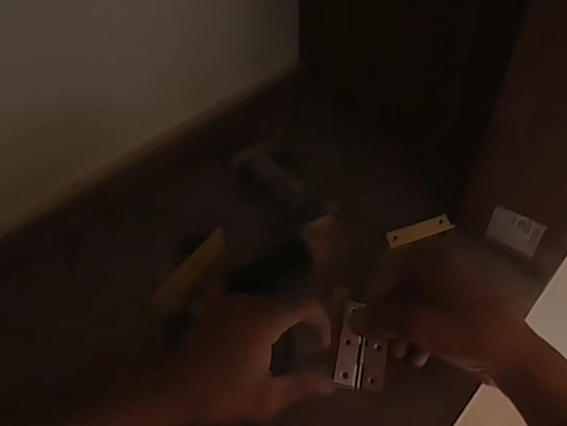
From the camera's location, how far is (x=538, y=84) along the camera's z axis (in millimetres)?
348

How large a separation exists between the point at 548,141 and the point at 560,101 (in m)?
0.036

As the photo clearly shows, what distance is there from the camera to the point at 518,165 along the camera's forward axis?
0.399 meters

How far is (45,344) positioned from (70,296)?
5.3cm

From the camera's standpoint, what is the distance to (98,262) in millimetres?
505

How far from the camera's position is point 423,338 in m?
0.339

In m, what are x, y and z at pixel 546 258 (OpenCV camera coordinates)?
(0.238, 0.041, 0.423)

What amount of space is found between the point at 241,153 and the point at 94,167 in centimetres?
16.1

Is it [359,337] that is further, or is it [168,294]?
[168,294]

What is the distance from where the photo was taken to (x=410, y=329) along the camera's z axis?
34.7 cm

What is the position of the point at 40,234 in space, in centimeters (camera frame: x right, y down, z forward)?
(-24.6, 2.2, 47.1)

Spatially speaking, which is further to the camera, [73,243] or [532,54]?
[73,243]

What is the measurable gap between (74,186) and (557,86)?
1.482ft

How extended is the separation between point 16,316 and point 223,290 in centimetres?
21.6

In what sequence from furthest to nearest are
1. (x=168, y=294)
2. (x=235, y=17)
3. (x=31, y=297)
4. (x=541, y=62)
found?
(x=235, y=17)
(x=31, y=297)
(x=168, y=294)
(x=541, y=62)

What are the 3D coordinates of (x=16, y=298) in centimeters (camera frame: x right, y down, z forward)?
(-26.4, 8.5, 46.1)

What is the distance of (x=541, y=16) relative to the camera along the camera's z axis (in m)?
0.324

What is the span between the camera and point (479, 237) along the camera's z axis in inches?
18.07

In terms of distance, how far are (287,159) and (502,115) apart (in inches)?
9.21

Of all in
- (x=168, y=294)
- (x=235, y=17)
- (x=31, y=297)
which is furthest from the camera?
(x=235, y=17)

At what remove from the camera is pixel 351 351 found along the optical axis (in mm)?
378

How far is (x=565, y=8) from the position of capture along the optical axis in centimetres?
31.1

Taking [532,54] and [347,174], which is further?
[347,174]
